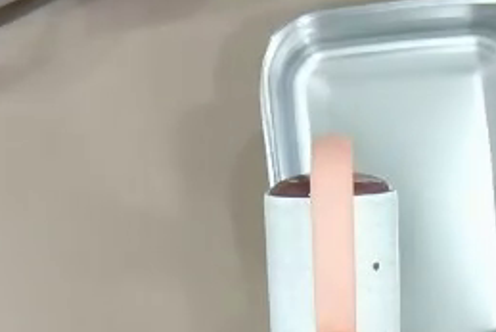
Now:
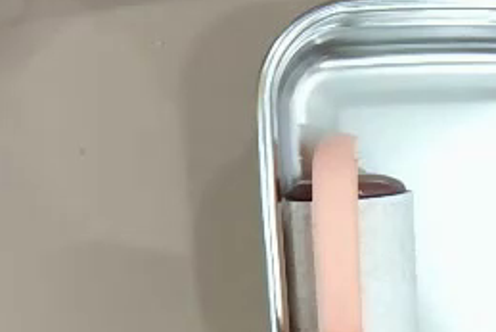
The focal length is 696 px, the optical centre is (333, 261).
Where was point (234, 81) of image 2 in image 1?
[252, 74]
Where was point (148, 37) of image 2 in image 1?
[186, 44]
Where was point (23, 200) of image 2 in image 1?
[98, 171]
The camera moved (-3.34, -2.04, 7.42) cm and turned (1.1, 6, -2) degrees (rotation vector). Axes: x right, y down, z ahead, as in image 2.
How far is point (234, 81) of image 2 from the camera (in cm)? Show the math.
Same point in image 1: (252, 74)
Lens distortion: too large to triangulate
Depth: about 24.3 cm
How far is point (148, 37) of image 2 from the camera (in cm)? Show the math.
Same point in image 1: (186, 44)
Lens distortion: too large to triangulate
Depth: about 23.7 cm
